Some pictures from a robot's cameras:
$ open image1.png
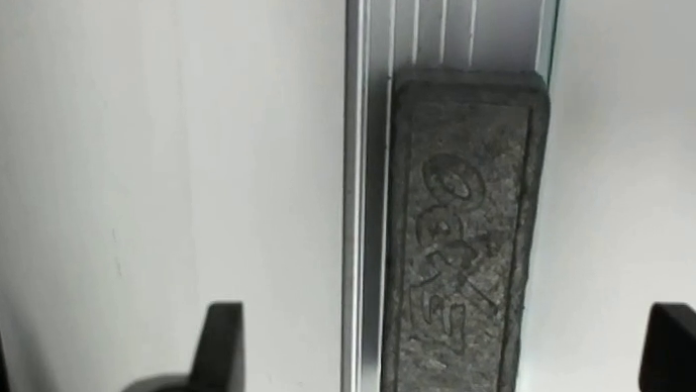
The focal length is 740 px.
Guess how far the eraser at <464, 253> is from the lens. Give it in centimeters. 25.3 cm
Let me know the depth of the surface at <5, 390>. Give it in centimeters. 123.7 cm
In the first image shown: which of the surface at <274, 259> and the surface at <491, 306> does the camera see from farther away The surface at <274, 259>
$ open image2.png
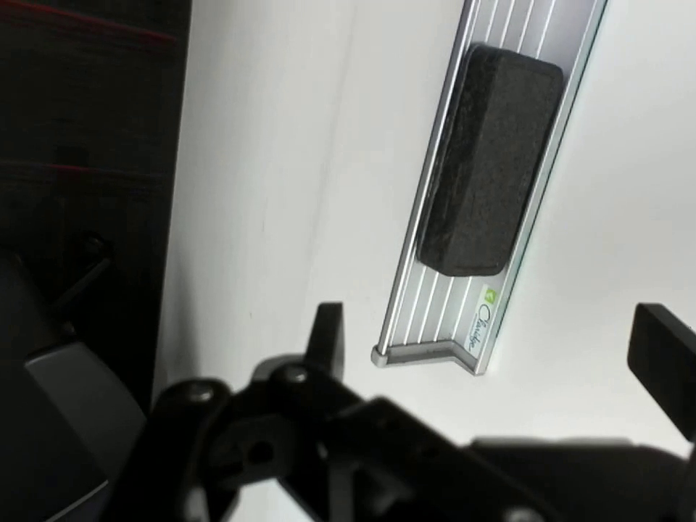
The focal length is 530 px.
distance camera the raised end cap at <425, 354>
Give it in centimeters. 35.1 cm
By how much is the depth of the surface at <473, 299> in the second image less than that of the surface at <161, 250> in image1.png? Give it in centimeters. 23.6 cm
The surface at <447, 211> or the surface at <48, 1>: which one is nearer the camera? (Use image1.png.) The surface at <447, 211>
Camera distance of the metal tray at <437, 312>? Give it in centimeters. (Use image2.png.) 34.3 cm
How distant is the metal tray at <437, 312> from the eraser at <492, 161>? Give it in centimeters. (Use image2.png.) 11.1 cm
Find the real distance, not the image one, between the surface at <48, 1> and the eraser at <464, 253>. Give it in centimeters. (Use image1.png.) 56.2 cm
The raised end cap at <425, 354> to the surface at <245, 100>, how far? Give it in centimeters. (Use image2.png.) 56.7 cm
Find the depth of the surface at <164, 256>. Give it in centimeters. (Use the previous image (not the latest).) 58.0 cm
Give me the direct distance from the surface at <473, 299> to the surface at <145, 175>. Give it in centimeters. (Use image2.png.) 104.1 cm
